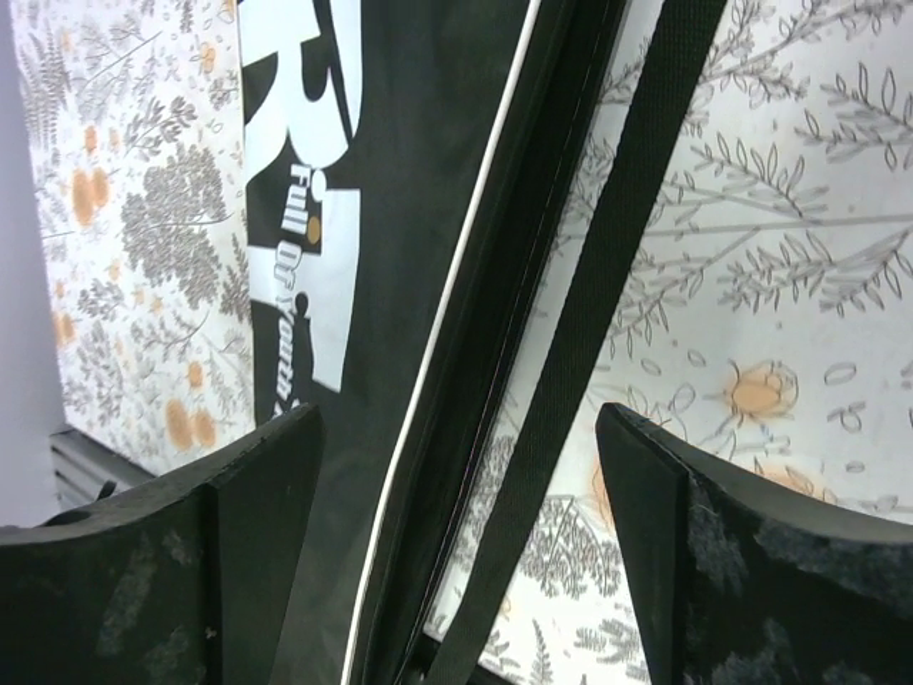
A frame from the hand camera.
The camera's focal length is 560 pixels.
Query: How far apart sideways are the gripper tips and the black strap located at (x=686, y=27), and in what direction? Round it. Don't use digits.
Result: right by seven centimetres
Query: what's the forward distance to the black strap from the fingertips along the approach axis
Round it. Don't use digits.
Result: ten centimetres
